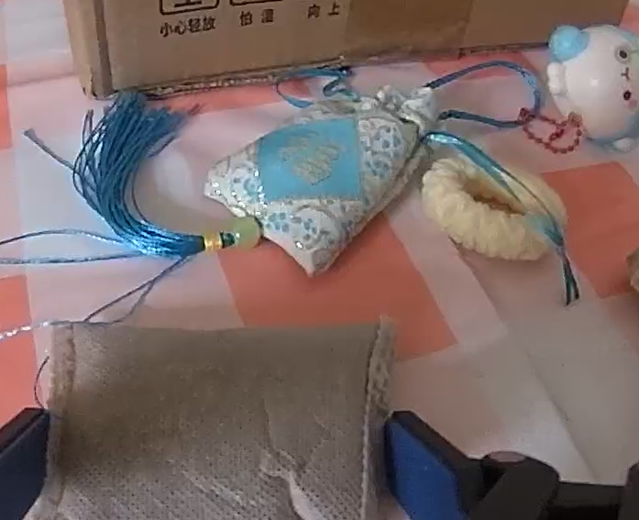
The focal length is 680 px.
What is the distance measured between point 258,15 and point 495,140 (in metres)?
0.098

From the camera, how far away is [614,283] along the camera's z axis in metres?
0.210

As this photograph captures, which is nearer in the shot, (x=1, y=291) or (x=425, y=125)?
(x=1, y=291)

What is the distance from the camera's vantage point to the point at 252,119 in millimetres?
238

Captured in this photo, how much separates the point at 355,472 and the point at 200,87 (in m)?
0.158

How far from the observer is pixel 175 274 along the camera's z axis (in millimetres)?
190

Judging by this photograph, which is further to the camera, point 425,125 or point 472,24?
point 472,24

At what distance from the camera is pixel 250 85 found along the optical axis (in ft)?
0.820

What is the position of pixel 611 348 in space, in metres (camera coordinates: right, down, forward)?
(0.089, 0.026, 0.193)

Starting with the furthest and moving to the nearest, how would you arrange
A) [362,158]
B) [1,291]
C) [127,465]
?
1. [362,158]
2. [1,291]
3. [127,465]

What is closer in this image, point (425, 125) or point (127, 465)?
point (127, 465)

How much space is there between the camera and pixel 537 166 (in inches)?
9.60

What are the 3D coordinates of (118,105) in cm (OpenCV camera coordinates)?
(-6.9, -5.4, 22.6)

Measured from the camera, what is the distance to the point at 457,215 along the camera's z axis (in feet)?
0.661

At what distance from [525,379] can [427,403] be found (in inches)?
1.20

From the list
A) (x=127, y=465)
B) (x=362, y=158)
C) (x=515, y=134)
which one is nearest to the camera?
(x=127, y=465)

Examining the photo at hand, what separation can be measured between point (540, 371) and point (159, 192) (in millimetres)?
127

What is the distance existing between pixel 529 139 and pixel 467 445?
13.4 cm

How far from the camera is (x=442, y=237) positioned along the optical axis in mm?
212

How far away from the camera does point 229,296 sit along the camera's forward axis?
18.7cm

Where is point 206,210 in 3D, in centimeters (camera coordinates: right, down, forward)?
(-3.4, -1.5, 20.7)

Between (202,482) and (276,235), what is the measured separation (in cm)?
8.2

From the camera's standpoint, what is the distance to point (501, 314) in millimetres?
195
